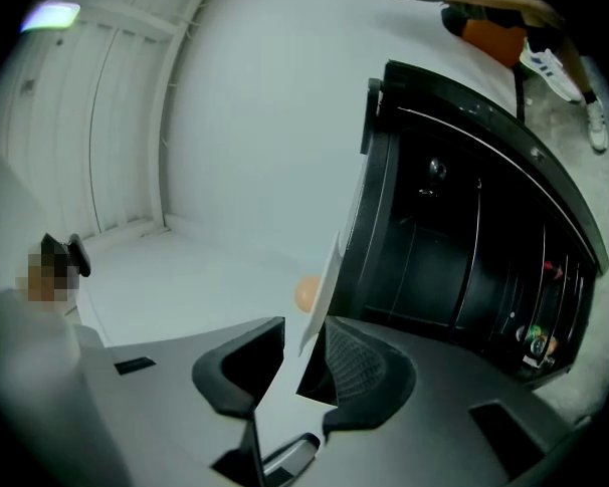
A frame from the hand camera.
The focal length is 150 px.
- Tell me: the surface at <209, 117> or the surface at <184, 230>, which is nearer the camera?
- The surface at <209, 117>
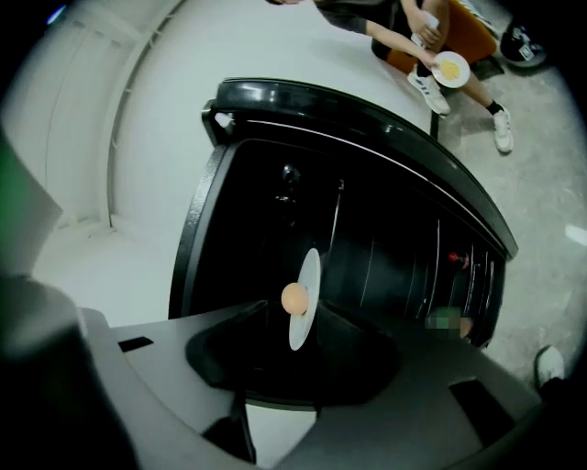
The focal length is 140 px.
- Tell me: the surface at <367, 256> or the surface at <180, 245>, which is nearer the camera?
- The surface at <180, 245>
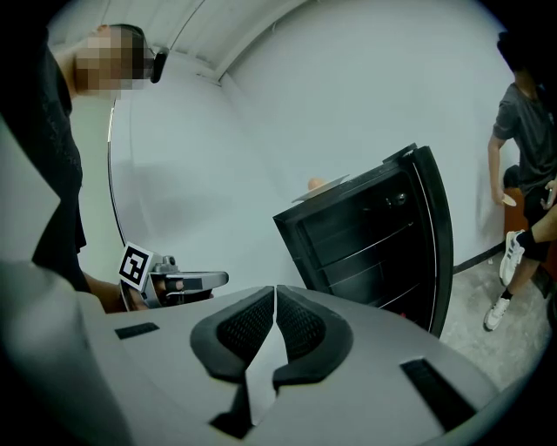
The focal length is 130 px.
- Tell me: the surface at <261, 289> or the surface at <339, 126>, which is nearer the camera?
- The surface at <261, 289>
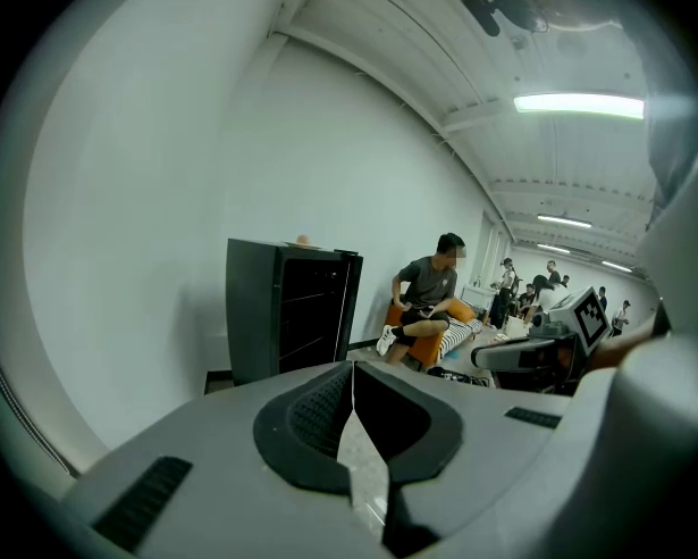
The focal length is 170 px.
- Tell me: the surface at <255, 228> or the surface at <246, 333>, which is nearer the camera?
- The surface at <246, 333>
